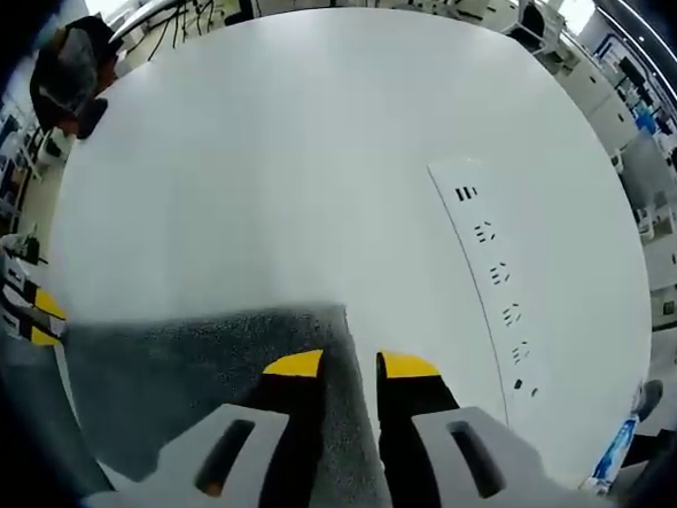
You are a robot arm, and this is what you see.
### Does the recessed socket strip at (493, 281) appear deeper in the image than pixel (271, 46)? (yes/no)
no

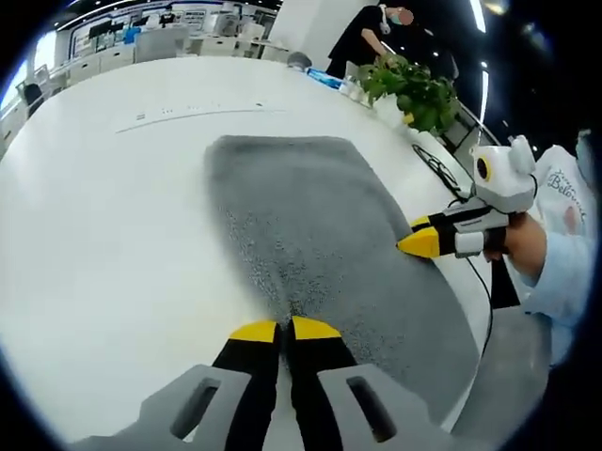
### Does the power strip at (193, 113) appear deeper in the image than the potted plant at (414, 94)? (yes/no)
no

